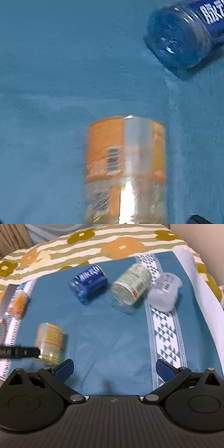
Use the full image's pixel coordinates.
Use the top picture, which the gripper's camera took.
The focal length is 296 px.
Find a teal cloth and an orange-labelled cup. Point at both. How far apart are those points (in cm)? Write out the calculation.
Teal cloth: pixel (41, 75), depth ≈ 26.0 cm
Orange-labelled cup: pixel (126, 179), depth ≈ 18.5 cm
Offset across the image ≈ 11.0 cm
Depth offset = 26.0 - 18.5 = 7.5 cm
Total distance = √(offset across the image² + depth offset²) = √(11.0² + 7.5²) = 13.3 cm
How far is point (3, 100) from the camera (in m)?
0.247
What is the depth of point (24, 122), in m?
0.244
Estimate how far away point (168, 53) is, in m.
0.271
